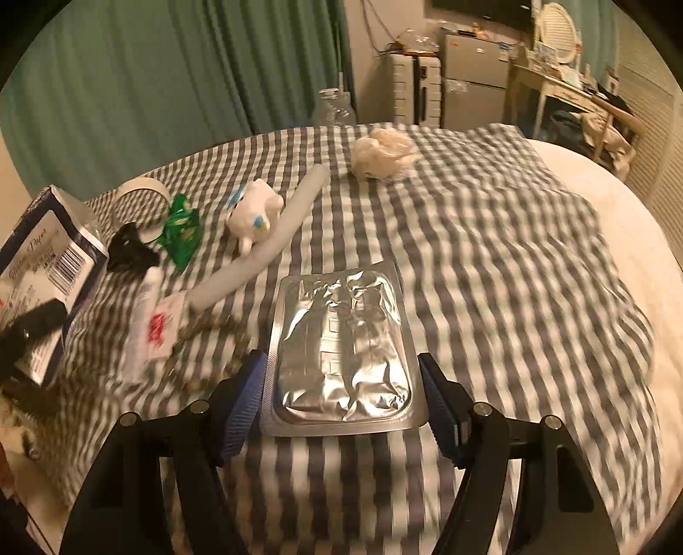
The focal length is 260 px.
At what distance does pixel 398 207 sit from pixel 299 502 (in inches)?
8.84

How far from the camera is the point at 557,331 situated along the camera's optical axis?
0.443ft

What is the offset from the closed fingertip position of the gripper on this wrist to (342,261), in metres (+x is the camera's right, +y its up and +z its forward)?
(0.000, 0.053, 0.058)

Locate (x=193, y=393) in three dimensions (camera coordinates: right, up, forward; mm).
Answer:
(-100, -74, 145)

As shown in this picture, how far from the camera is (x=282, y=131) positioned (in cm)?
31.8

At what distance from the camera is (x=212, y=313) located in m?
0.183

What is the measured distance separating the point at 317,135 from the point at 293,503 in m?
0.377

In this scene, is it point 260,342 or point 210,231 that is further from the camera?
point 210,231

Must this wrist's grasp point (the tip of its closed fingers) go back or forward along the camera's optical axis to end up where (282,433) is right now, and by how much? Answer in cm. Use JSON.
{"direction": "back", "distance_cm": 3.9}

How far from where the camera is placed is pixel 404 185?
9.16 inches

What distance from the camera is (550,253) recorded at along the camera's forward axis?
0.553 ft

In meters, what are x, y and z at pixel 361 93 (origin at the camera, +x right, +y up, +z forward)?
(0.129, 1.240, 1.366)

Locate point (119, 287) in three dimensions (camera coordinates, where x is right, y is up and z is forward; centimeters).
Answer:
(-25.4, -0.3, 21.8)

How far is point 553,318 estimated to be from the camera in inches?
5.53

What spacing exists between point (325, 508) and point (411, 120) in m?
1.527

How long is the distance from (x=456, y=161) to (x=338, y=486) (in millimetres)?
305

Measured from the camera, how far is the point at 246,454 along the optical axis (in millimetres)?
122

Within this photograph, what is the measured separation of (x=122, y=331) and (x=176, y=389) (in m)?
0.105

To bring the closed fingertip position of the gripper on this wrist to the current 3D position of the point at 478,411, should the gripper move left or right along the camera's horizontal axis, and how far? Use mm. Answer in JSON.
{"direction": "right", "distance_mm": 40}

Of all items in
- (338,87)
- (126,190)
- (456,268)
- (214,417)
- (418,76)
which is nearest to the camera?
(214,417)

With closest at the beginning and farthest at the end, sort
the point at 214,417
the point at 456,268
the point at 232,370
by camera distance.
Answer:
the point at 214,417
the point at 232,370
the point at 456,268

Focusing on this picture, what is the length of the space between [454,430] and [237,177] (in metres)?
0.326

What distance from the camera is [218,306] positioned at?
0.611 ft

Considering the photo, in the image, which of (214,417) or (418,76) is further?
(418,76)

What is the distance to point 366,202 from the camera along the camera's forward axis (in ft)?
0.741

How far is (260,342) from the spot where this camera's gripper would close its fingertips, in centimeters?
6.3

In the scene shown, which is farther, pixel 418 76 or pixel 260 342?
pixel 418 76
